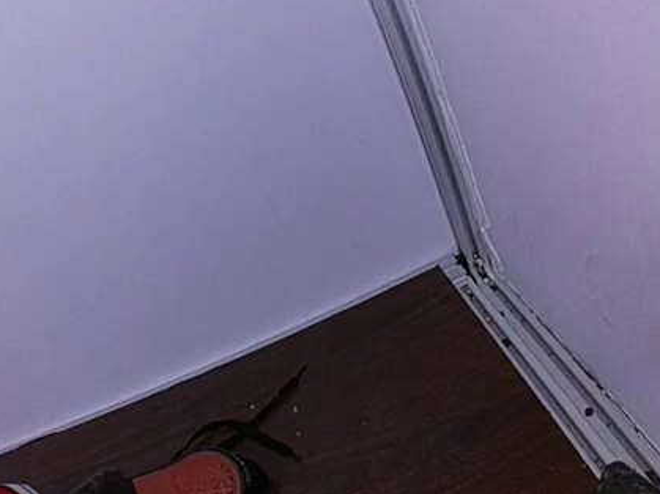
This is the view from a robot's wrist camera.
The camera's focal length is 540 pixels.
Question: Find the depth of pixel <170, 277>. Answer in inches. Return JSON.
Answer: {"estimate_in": 24.7}

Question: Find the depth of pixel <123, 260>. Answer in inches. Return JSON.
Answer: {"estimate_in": 23.9}

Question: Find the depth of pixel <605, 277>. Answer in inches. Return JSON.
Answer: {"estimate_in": 14.0}

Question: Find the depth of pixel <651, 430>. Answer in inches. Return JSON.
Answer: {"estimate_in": 13.8}

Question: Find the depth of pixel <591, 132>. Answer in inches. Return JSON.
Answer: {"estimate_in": 11.5}

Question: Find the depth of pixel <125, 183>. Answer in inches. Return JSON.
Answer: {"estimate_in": 22.4}

